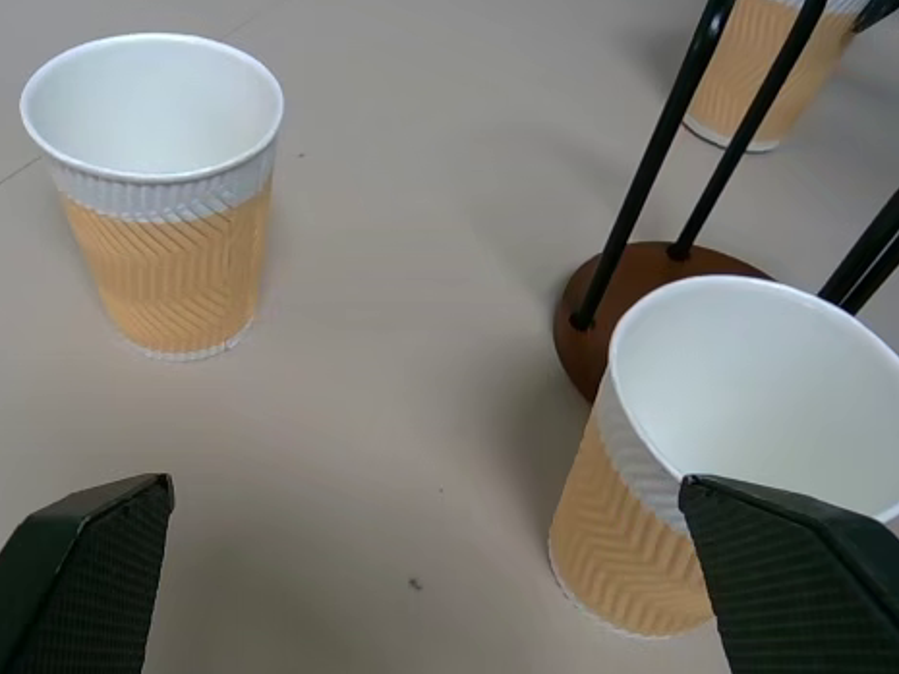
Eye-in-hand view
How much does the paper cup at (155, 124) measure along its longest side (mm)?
Probably 100 millimetres.

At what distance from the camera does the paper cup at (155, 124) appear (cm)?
It's roughly 25 centimetres from the lens.

